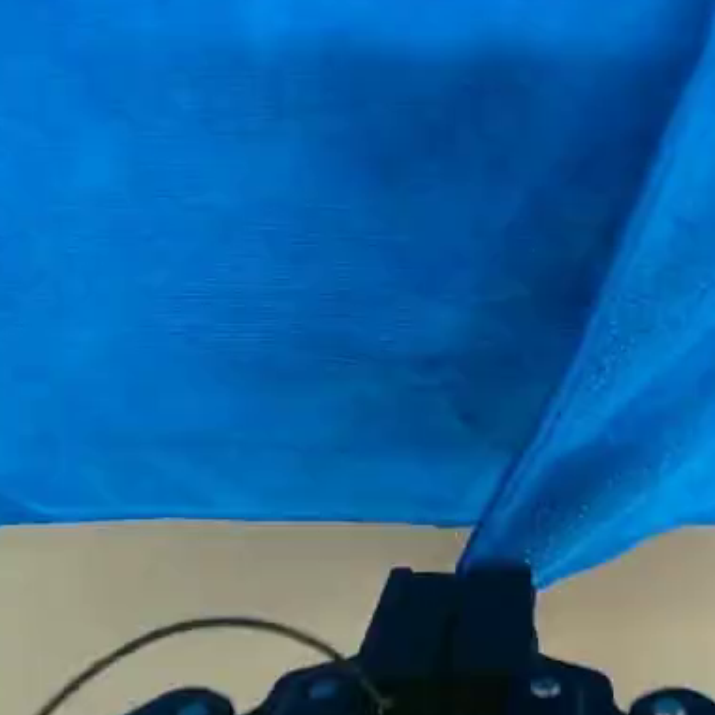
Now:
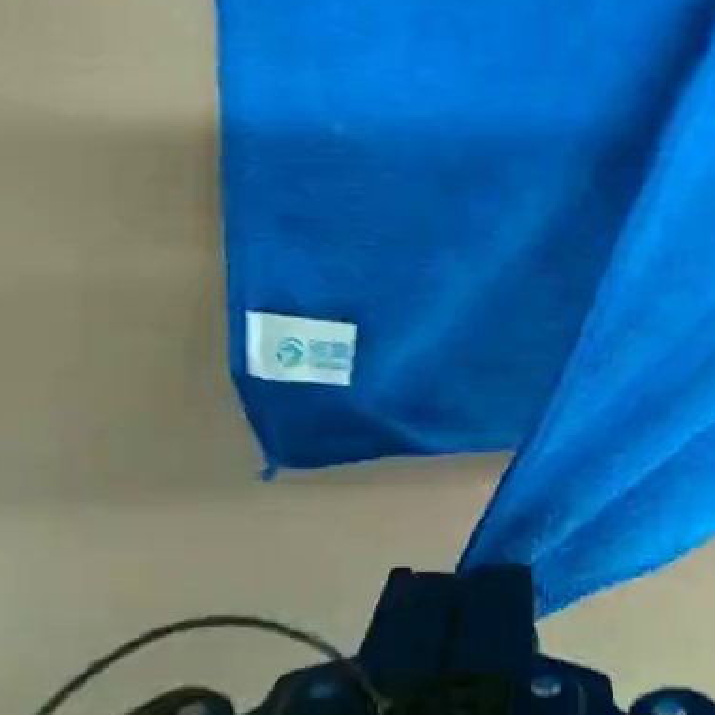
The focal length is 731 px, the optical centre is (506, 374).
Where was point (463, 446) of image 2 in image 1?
[81, 518]
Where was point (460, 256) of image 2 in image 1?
[23, 368]
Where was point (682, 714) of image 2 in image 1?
on the gripper
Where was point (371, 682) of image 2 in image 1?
on the gripper
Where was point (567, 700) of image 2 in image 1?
on the gripper
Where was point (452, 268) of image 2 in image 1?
[20, 377]
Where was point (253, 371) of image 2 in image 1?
out of view
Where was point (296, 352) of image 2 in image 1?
out of view
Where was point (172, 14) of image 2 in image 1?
out of view
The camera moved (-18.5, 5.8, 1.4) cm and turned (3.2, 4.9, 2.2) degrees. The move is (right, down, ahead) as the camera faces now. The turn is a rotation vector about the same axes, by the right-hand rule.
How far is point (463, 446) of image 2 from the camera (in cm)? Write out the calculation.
Match in image 1: (81, 518)
Lens distortion: small
With the camera's turn undone = (81, 518) rotated by (-3.2, -4.9, -2.2) degrees = (-7, 589)
Parallax in x = -7 - 463 = -470 px
Pixels from centre = -7 - 506 = -513 px
Depth = (focal length * move right - pixels from centre * move ahead) / parallax = (731 * (-18.5) - (-513) * 1.4) / (-470) = (-13523.5 - (-718.2)) / (-470) = -12805.3 / (-470) = 27.2 cm
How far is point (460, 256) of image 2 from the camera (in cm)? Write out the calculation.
Match in image 1: (23, 368)
Lens distortion: small
With the camera's turn undone = (23, 368) rotated by (-3.2, -4.9, -2.2) degrees = (-73, 431)
Parallax in x = -73 - 460 = -533 px
Pixels from centre = -73 - 506 = -579 px
Depth = (focal length * move right - pixels from centre * move ahead) / parallax = (731 * (-18.5) - (-579) * 1.4) / (-533) = (-13523.5 - (-810.6)) / (-533) = -12712.9 / (-533) = 23.9 cm
